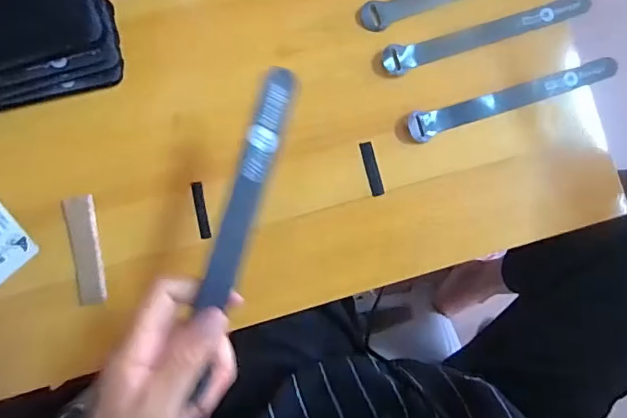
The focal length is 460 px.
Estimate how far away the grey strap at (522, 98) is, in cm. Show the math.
Opposite edges: (405, 130), (618, 68)
Real size: about 19.5 cm
Size in pixels = sqrt((618 - 405)^2 + (130 - 68)^2) = 222 px
Depth = focal length * real size / size in pixels = 460 * 19.5 / 222 = 40.4 cm
